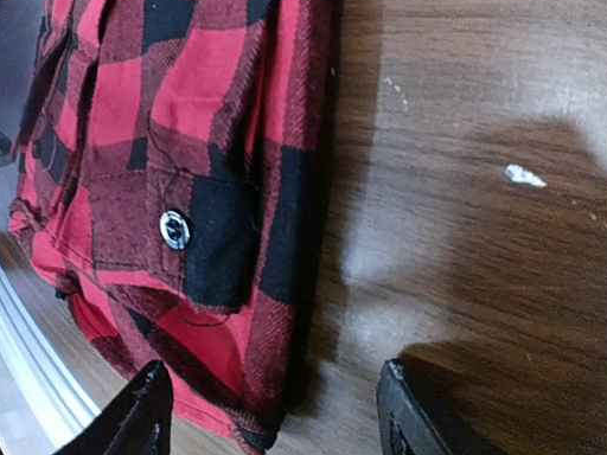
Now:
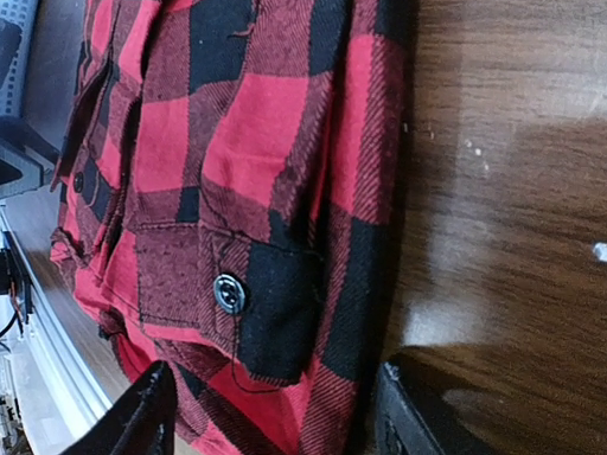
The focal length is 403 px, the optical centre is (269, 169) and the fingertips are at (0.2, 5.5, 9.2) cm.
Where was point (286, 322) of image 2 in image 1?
[226, 251]
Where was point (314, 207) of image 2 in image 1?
[249, 141]
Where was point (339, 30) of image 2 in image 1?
out of view
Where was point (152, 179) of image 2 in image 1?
[106, 133]
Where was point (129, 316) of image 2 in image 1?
[84, 269]
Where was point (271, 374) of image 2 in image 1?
[213, 303]
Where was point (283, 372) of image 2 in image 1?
[224, 300]
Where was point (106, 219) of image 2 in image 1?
[62, 181]
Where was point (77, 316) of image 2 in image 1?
[37, 290]
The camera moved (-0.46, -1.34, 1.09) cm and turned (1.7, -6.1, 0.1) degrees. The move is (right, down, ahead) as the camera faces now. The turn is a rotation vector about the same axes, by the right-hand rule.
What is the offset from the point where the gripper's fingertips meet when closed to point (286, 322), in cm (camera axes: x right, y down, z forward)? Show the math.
Match in image 1: (226, 251)
Lens distortion: too large to triangulate
Depth by eye ≈ 9.8 cm
Right of the camera ≈ 0.4 cm
Down from the camera ≈ 3.9 cm
From the fingertips = (right, down, depth) - fingertips = (0.4, 3.9, 9.8) - (0.2, 5.5, 9.2) = (0.2, -1.6, 0.6) cm
Would the fingertips close on that exact spot? maybe
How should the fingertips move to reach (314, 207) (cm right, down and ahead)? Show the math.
Match in image 1: (249, 141)
Lens distortion: small
With the camera's turn undone = (249, 141) rotated by (-1.7, 6.1, -0.1) degrees = (292, 153)
Shift in y = 153 - 207 = -54 px
Pixels from centre = 153 - 169 = -16 px
Depth = (focal length · move down - pixels from centre · move ahead) / shift = (403 · (-1.34) - (-16) · 1.09) / (-54) = (-540.02 - (-17.44)) / (-54) = -522.58 / (-54) = 9.7 cm
Right of the camera = (x - centre x) · depth / focal length = (314 - 269) · 9.7 / 403 = 1.1 cm
Down from the camera = (y - centre y) · depth / focal length = (207 - 169) · 9.7 / 403 = 0.9 cm
From the fingertips = (right, down, depth) - fingertips = (1.1, 0.9, 9.7) - (0.2, 5.5, 9.2) = (0.9, -4.6, 0.5) cm
Would the fingertips close on that exact spot? no
